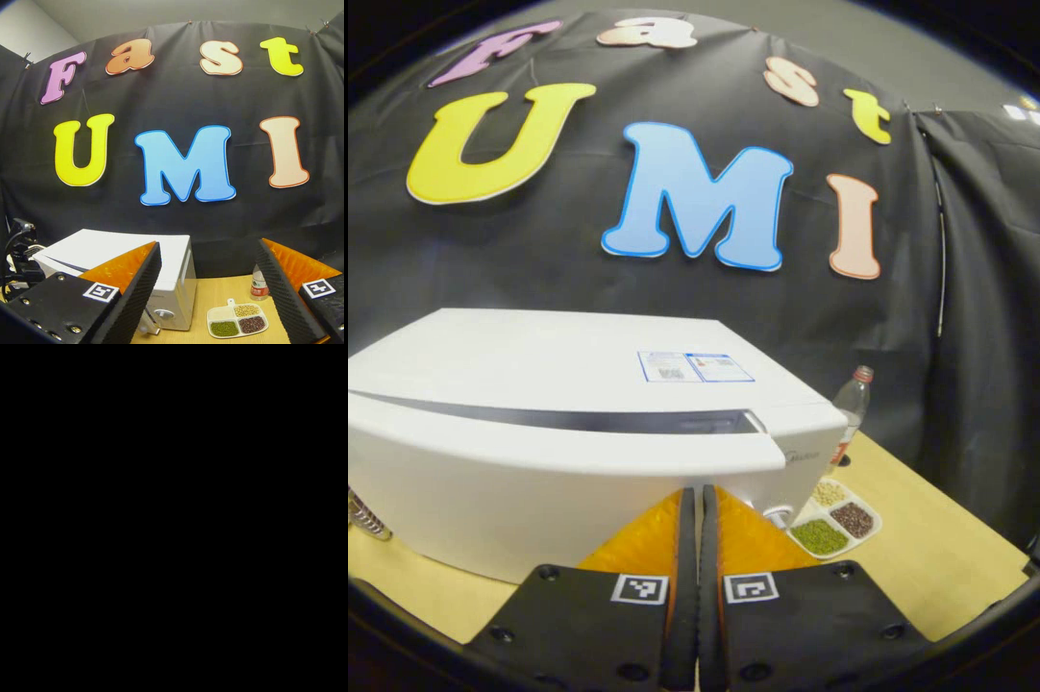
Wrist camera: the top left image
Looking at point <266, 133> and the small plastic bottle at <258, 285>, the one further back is point <266, 133>.
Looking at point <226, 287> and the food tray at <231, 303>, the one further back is point <226, 287>.
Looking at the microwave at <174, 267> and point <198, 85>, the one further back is point <198, 85>.
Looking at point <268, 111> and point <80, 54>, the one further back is point <80, 54>.
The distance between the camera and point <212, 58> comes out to 24 in.
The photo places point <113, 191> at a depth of 27 in.
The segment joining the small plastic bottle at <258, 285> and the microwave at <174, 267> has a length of 10 in.
